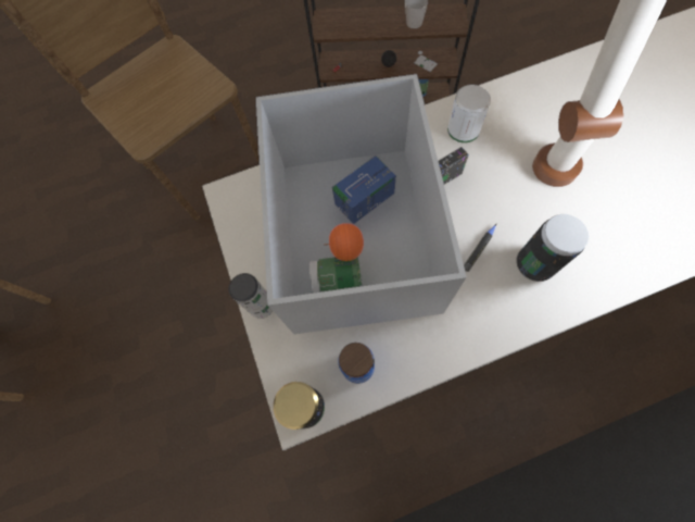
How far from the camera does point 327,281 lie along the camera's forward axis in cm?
79.1

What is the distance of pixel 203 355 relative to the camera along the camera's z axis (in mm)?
1610

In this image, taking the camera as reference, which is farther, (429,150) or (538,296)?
(538,296)

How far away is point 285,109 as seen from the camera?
0.80 m

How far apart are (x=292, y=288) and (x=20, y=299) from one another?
5.092 ft

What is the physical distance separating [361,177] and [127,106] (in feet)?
3.59

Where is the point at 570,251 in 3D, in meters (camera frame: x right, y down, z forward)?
(0.375, -0.016, 0.700)

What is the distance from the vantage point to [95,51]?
1444 mm

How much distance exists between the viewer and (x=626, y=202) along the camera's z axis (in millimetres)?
889

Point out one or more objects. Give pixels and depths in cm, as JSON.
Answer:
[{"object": "box", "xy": [453, 164], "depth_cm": 86.7}, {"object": "jar", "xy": [335, 274], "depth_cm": 79.0}, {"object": "can", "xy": [250, 295], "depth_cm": 72.3}]

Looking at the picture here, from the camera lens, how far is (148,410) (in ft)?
5.08

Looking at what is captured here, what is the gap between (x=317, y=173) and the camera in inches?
37.76

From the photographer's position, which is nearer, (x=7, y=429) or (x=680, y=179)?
(x=680, y=179)

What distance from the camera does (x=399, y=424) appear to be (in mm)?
1478

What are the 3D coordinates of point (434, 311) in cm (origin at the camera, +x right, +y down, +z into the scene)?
(16.8, 9.7, 79.9)

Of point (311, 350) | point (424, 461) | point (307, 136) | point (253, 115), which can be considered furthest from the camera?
point (253, 115)

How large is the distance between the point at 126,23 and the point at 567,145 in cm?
148.8

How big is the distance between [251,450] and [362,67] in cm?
159.3
